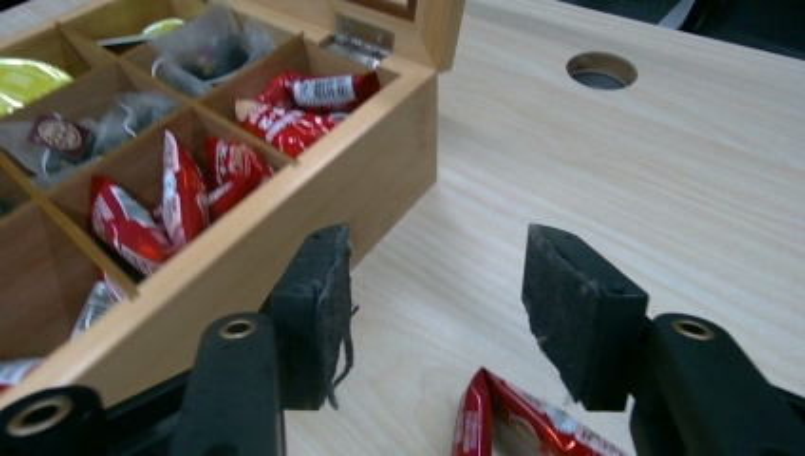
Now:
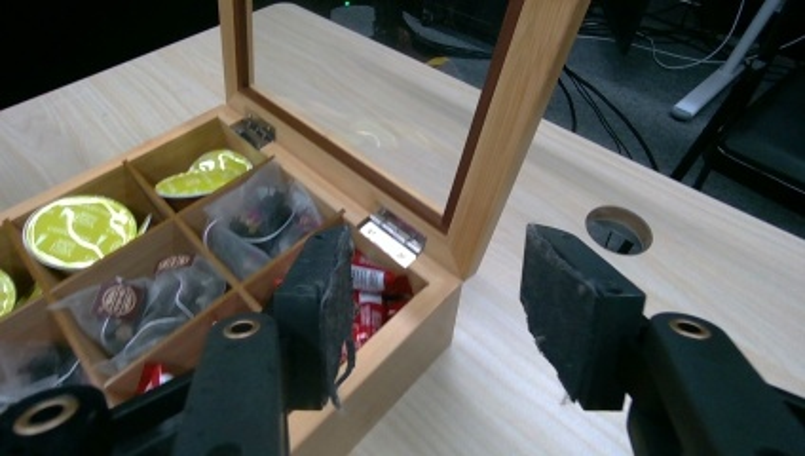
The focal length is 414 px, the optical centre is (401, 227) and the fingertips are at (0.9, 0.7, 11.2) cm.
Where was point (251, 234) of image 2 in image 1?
[206, 76]
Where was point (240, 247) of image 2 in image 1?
[194, 83]
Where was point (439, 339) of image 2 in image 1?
[421, 161]
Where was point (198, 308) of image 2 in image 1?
[148, 125]
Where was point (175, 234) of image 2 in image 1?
[119, 73]
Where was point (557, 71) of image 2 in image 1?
out of view
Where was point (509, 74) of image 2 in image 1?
out of view
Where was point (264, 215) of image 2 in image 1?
[219, 54]
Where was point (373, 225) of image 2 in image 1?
[337, 45]
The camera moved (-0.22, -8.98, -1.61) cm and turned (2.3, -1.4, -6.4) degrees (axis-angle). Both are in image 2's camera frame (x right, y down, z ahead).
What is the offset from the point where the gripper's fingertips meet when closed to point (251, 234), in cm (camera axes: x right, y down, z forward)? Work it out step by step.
In image 1: (206, 76)
Lens distortion: small
Without the rotation = (206, 76) rotated by (-2.3, 1.4, 6.4) degrees = (238, 76)
Disparity in y = 76 - 234 = -158 px
Pixels from centre = 76 - 227 = -151 px
Depth = (focal length × move down - pixels from centre × move ahead) / disparity = (414 × (-8.98) - (-151) × (-1.61)) / (-158) = (-3717.72 - 243.11) / (-158) = -3960.83 / (-158) = 25.1 cm
Right of the camera = (x - centre x) × depth / focal length = (251 - 401) × 25.1 / 414 = -9.1 cm
Down from the camera = (y - centre y) × depth / focal length = (234 - 227) × 25.1 / 414 = 0.4 cm
From the fingertips = (right, down, depth) - fingertips = (-9.1, 0.4, 25.1) - (0.9, 0.7, 11.2) = (-10.0, -0.3, 13.9) cm
If I closed now, would that point be between the fingertips? no
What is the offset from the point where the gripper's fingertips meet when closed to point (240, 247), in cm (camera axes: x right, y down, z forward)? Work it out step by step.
In image 1: (194, 83)
Lens distortion: small
Without the rotation = (194, 83) rotated by (-2.3, 1.4, 6.4) degrees = (225, 82)
Disparity in y = 82 - 247 = -165 px
Pixels from centre = 82 - 227 = -145 px
Depth = (focal length × move down - pixels from centre × move ahead) / disparity = (414 × (-8.98) - (-145) × (-1.61)) / (-165) = (-3717.72 - 233.45) / (-165) = -3951.17 / (-165) = 23.9 cm
Right of the camera = (x - centre x) × depth / focal length = (240 - 401) × 23.9 / 414 = -9.3 cm
Down from the camera = (y - centre y) × depth / focal length = (247 - 227) × 23.9 / 414 = 1.2 cm
From the fingertips = (right, down, depth) - fingertips = (-9.3, 1.2, 23.9) - (0.9, 0.7, 11.2) = (-10.2, 0.5, 12.7) cm
If I closed now, would that point be between the fingertips? no
